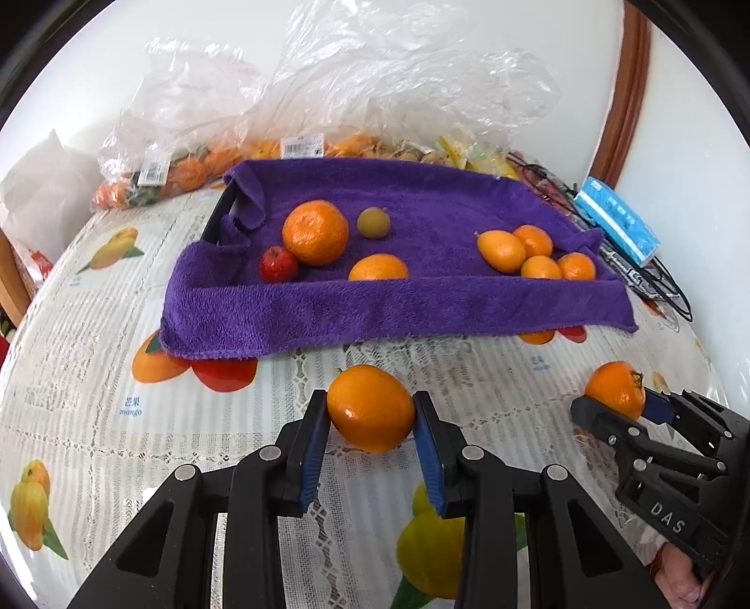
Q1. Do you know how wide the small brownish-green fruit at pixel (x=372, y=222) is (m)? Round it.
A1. 0.03 metres

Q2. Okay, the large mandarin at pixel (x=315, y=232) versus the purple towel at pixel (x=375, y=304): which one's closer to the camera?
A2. The purple towel

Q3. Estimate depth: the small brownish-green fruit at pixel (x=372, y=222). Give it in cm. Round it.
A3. 21 centimetres

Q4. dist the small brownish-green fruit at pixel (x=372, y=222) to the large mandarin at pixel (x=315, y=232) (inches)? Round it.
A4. 2 inches

